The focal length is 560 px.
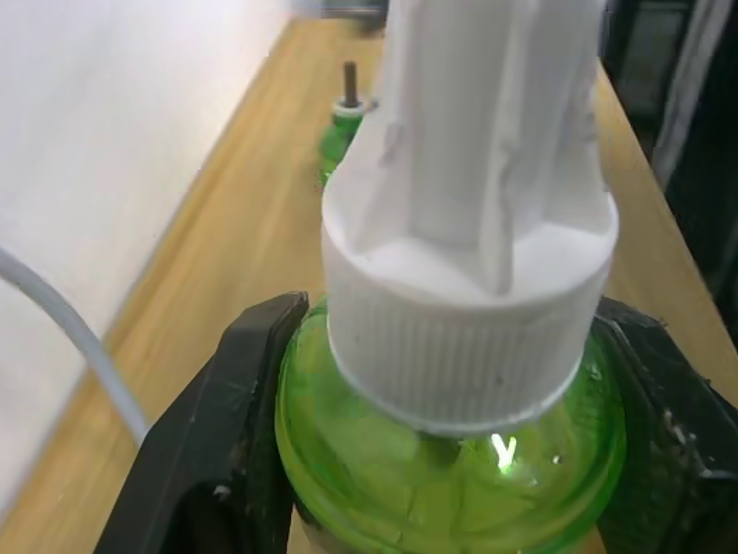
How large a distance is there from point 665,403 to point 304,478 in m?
0.042

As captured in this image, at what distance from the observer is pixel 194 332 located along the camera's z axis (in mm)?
264

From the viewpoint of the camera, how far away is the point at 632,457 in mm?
67

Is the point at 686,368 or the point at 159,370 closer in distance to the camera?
the point at 686,368

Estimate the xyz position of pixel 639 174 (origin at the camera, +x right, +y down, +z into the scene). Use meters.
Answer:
(0.165, -0.063, 0.333)

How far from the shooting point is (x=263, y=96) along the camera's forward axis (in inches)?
16.79

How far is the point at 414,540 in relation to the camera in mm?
62

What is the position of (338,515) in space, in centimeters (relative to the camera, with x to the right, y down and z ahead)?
(-0.3, 2.7, 6.4)

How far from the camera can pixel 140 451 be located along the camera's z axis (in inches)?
2.45

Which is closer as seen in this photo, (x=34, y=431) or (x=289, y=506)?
(x=289, y=506)

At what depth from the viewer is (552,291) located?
5.4 cm

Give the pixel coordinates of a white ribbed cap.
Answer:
(474, 190)

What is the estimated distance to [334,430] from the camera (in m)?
0.064

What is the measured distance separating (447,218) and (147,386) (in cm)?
21.9

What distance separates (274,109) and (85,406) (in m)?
0.253

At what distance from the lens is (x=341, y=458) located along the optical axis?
6.3cm

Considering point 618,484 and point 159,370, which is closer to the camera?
point 618,484

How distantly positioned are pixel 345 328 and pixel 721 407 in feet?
0.149
